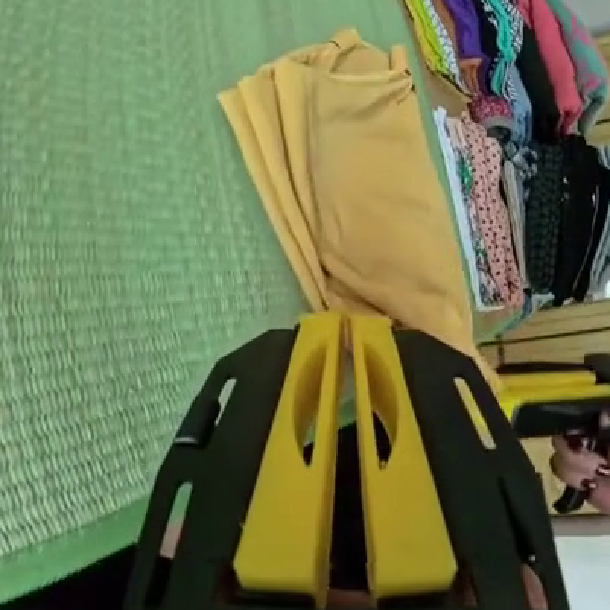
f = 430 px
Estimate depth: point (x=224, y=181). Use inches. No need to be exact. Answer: 8
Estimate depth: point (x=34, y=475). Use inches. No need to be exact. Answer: 5
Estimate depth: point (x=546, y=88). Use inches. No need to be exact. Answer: 31
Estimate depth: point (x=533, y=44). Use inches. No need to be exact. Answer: 31
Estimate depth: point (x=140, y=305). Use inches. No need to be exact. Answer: 6
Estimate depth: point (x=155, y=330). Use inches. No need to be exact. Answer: 7
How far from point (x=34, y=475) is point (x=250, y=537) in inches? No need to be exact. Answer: 4
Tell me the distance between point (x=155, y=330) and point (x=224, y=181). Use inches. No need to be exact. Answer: 3
